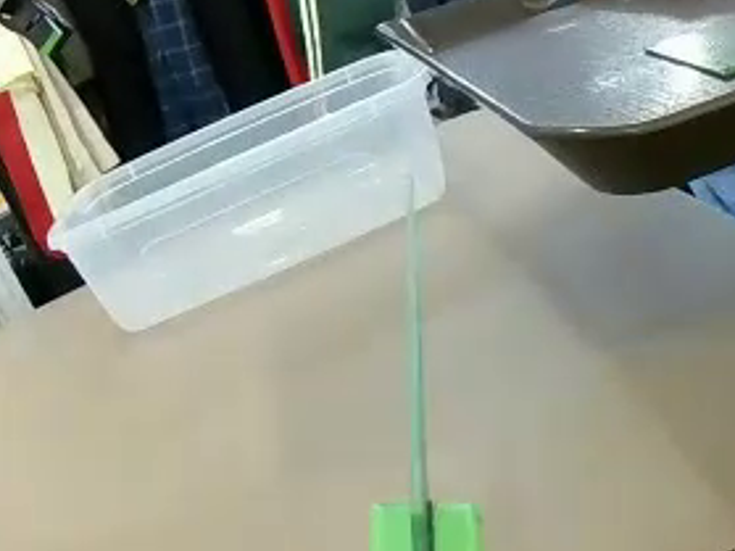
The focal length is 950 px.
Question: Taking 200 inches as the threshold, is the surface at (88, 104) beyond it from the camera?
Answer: No.

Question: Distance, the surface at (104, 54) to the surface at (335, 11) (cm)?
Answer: 47 centimeters.

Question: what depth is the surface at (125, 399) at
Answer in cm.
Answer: 64 centimeters.

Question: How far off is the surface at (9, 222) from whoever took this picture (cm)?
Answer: 248 centimeters.

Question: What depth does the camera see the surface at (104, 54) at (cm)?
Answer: 183 centimeters.

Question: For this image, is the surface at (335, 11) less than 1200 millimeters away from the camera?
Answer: No.

